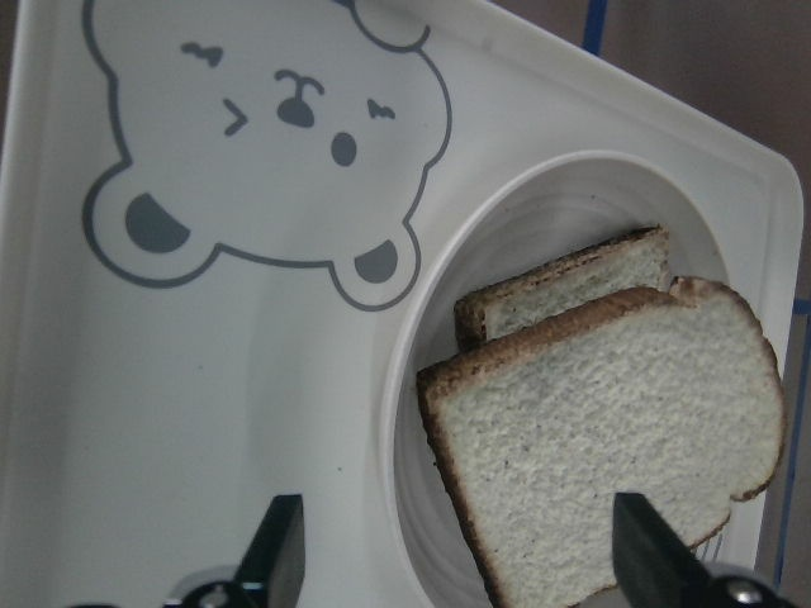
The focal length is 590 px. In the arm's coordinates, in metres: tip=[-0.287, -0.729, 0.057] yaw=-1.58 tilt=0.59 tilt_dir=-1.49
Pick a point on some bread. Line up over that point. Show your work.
Bread: at (646, 392)
Spot straight below the gripper: (362, 465)
Gap right in the image ≈ 0.094 m
Gap up in the image ≈ 0.022 m
Image right, in the arm's axes = (cos(yaw), sin(yaw)) = (cos(-1.58), sin(-1.58)) = (-0.009, -1.000)
Image up, in the arm's axes = (-sin(yaw), cos(yaw)) = (1.000, -0.009)
Move = gap right * image right + gap up * image up = 0.094 * (-0.009, -1.000) + 0.022 * (1.000, -0.009) = (0.021, -0.094) m
Goal = tip + move = (-0.287, -0.729) + (0.021, -0.094) = (-0.266, -0.823) m
Distance to move = sqrt(0.021^2 + (-0.094)^2) = 0.096 m
Already lined up (within 0.02 m)? 0.096 >= 0.02, so no
